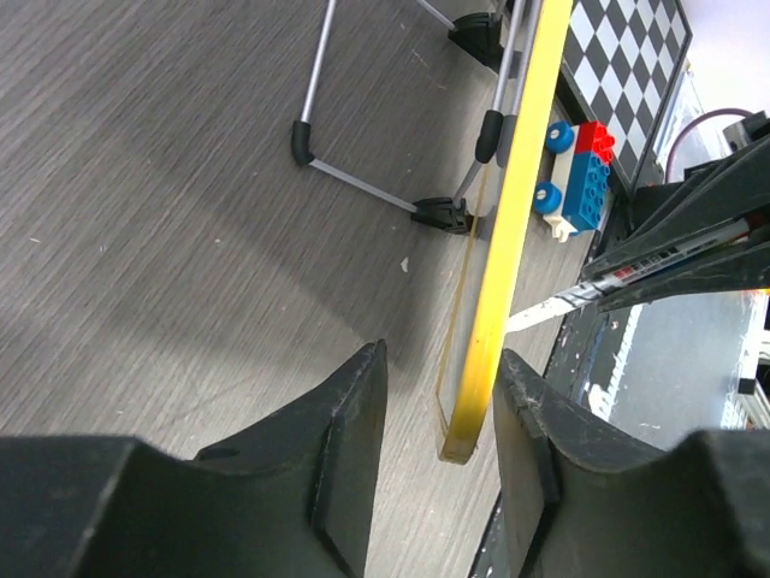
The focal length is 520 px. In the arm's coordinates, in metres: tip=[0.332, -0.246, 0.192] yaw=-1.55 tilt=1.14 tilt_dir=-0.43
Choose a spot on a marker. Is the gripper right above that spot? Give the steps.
Marker: at (593, 289)
Going straight down, the gripper lands at: (214, 345)
Gap right in the picture ≈ 0.113 m
Gap up in the picture ≈ 0.027 m
Picture right, in the arm's axes = (cos(yaw), sin(yaw)) = (cos(-1.55), sin(-1.55)) = (0.021, -1.000)
Picture up, in the arm's axes = (-sin(yaw), cos(yaw)) = (1.000, 0.021)
Move = gap right × picture right + gap up × picture up = 0.113 × (0.021, -1.000) + 0.027 × (1.000, 0.021) = (0.029, -0.112) m
Goal = tip + move = (0.332, -0.246) + (0.029, -0.112) = (0.361, -0.358) m
Distance to move = √(0.029² + (-0.112)²) = 0.116 m
Lined up (within 0.02 m)? 0.116 ≥ 0.02, so no
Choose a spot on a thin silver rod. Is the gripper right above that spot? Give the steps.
Thin silver rod: at (317, 163)
Going straight down, the gripper lands at: (214, 345)
Gap right in the picture ≈ 0.053 m
Gap up in the picture ≈ 0.110 m
Picture right, in the arm's axes = (cos(yaw), sin(yaw)) = (cos(-1.55), sin(-1.55)) = (0.021, -1.000)
Picture up, in the arm's axes = (-sin(yaw), cos(yaw)) = (1.000, 0.021)
Move = gap right × picture right + gap up × picture up = 0.053 × (0.021, -1.000) + 0.110 × (1.000, 0.021) = (0.111, -0.051) m
Goal = tip + move = (0.332, -0.246) + (0.111, -0.051) = (0.443, -0.297) m
Distance to move = √(0.111² + (-0.051)²) = 0.122 m
Lined up (within 0.02 m)? 0.122 ≥ 0.02, so no
